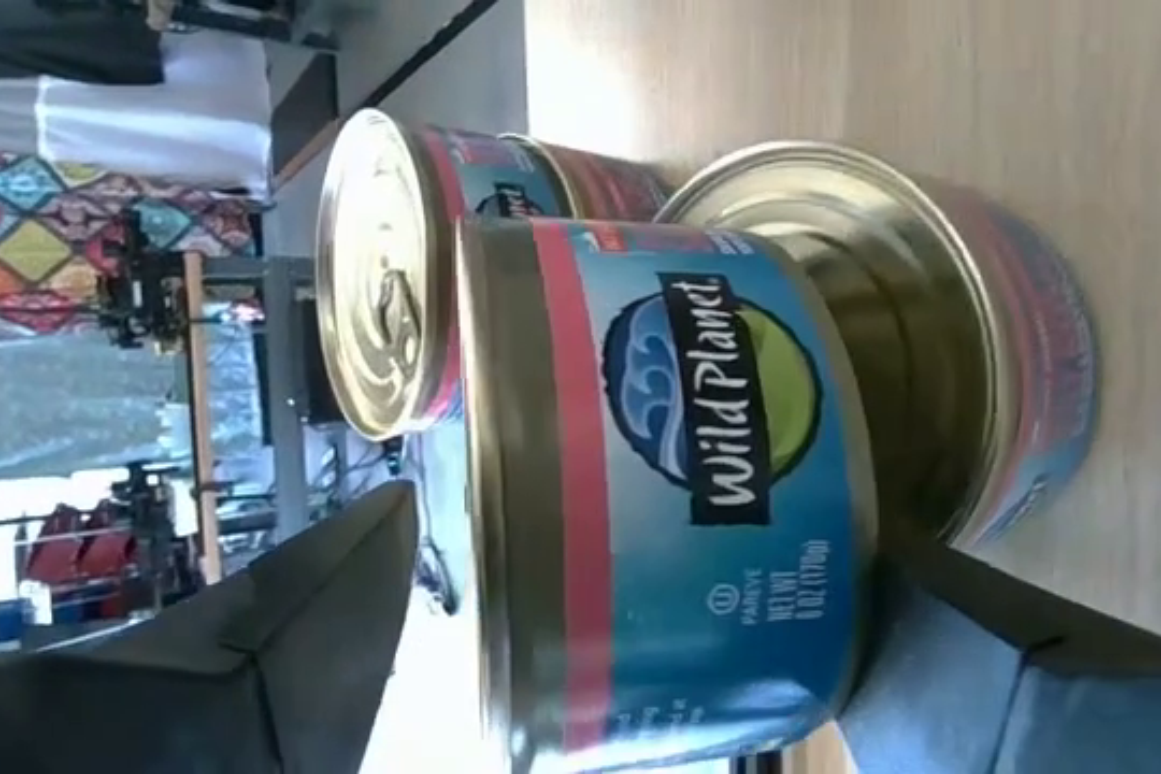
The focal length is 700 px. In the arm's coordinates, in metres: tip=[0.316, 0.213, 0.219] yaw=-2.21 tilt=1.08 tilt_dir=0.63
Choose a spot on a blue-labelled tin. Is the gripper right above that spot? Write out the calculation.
Blue-labelled tin: at (674, 493)
Where the gripper would land: (906, 467)
Gap right in the image ≈ 0.029 m (measured in the arm's xy plane; from this camera angle, the point appears left of the landing spot)
Gap up in the image ≈ 0.010 m (measured in the arm's xy plane; from this camera angle, the point appears below the landing spot)
Image right, in the arm's axes = (cos(yaw), sin(yaw)) = (cos(-2.21), sin(-2.21)) = (-0.597, -0.803)
Image up, in the arm's axes = (-sin(yaw), cos(yaw)) = (0.803, -0.597)
Move = gap right × image right + gap up × image up = 0.029 × (-0.597, -0.803) + 0.010 × (0.803, -0.597) = (-0.009, -0.029) m
New position = tip + move = (0.316, 0.213) + (-0.009, -0.029) = (0.307, 0.184) m
Distance to move = √((-0.009)² + (-0.029)²) = 0.030 m
Lined up (within 0.02 m)? 0.030 ≥ 0.02, so no
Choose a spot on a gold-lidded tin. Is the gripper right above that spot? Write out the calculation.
Gold-lidded tin: at (951, 293)
Where the gripper would land: (906, 467)
Gap right in the image ≈ 0.028 m
Gap up in the image ≈ 0.034 m
Image right, in the arm's axes = (cos(yaw), sin(yaw)) = (cos(-2.21), sin(-2.21)) = (-0.597, -0.803)
Image up, in the arm's axes = (-sin(yaw), cos(yaw)) = (0.803, -0.597)
Move = gap right × image right + gap up × image up = 0.028 × (-0.597, -0.803) + 0.034 × (0.803, -0.597) = (0.011, -0.043) m
New position = tip + move = (0.316, 0.213) + (0.011, -0.043) = (0.327, 0.170) m
Distance to move = √(0.011² + (-0.043)²) = 0.044 m
Lined up (within 0.02 m)? 0.044 ≥ 0.02, so no
